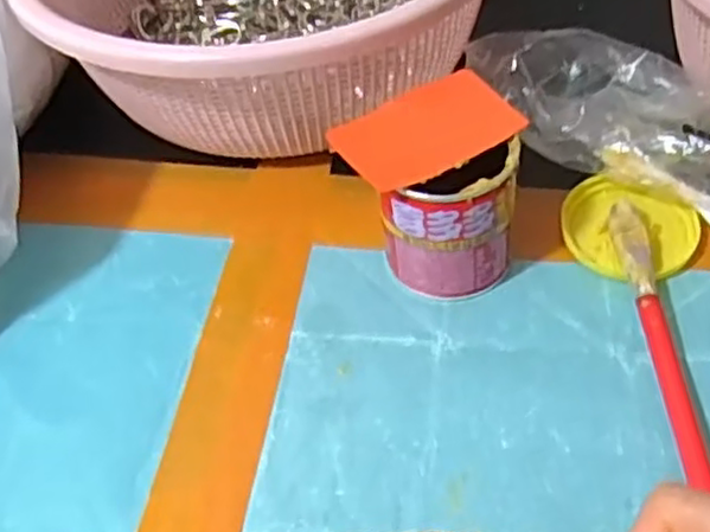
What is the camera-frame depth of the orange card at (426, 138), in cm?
35.9
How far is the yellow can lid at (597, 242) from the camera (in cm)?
40.1
